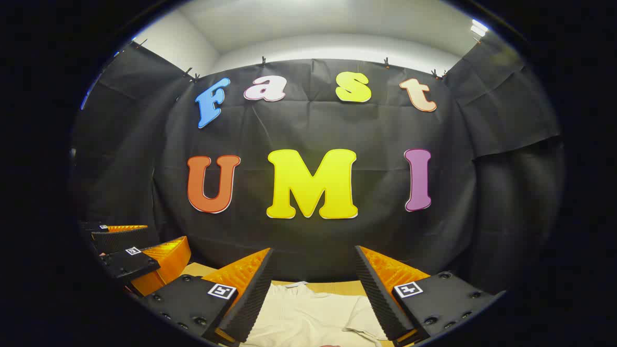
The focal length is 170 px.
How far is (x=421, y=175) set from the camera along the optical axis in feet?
2.146

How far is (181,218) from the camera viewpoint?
0.674 meters

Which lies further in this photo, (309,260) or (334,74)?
(334,74)

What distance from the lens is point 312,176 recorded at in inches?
26.65

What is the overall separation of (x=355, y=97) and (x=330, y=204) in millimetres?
632

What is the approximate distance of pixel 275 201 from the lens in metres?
0.667

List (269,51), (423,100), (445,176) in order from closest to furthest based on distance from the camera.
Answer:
1. (445,176)
2. (423,100)
3. (269,51)

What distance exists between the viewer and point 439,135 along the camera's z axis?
0.684 metres

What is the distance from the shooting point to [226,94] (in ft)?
2.589

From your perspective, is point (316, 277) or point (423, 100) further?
point (423, 100)

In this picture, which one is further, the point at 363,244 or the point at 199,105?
the point at 199,105

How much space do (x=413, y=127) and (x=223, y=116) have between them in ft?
3.284

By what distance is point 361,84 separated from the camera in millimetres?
785

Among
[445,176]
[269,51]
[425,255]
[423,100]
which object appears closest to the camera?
[425,255]

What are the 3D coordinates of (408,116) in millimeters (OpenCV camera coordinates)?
(526, -347, 722)

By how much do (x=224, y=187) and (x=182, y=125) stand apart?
56.6 centimetres

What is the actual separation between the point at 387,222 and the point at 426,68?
1.349 m

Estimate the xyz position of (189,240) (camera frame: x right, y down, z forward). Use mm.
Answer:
(-644, 404, 655)

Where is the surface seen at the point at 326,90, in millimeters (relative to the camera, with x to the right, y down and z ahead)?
(93, -501, 786)

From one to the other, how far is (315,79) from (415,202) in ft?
2.913

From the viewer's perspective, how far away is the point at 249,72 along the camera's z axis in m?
0.818

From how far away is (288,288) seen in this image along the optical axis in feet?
1.712

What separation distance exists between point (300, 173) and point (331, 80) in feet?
2.059
